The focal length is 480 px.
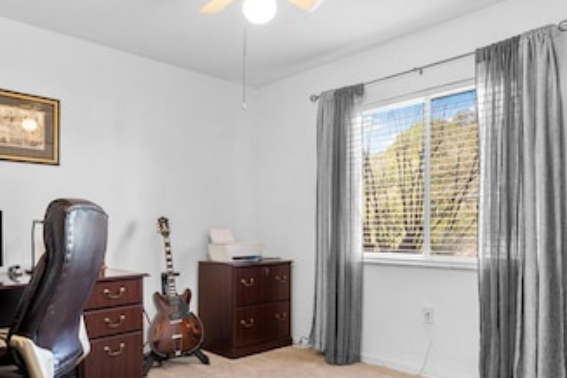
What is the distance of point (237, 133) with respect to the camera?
481 centimetres

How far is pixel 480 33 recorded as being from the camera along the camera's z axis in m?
3.34

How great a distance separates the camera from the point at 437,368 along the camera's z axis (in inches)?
133

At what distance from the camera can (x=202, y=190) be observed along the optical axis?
4.43 metres

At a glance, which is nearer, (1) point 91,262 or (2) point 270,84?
(1) point 91,262

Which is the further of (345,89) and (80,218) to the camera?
(345,89)

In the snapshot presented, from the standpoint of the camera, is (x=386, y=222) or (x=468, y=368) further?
(x=386, y=222)

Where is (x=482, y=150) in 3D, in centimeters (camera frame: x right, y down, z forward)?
(128, -23, 320)

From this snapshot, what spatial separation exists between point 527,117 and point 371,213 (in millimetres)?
1372

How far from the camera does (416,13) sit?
3.38 meters

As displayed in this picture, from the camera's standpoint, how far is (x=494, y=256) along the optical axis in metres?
3.03

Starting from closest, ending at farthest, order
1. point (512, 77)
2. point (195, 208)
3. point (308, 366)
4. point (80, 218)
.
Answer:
point (80, 218)
point (512, 77)
point (308, 366)
point (195, 208)

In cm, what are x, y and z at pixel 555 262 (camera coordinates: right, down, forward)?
(157, 43, 281)

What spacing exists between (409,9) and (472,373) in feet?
8.10

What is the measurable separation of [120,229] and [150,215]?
295 mm

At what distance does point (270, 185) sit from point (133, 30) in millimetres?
1889

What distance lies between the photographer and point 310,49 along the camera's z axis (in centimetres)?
402

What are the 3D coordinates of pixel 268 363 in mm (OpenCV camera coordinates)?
(-123, 1403, 3711)

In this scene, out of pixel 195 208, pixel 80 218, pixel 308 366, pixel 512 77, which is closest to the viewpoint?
pixel 80 218

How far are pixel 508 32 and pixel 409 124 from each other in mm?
879

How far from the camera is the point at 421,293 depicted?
354 centimetres

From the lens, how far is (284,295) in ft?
14.1

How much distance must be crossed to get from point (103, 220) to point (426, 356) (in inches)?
99.7
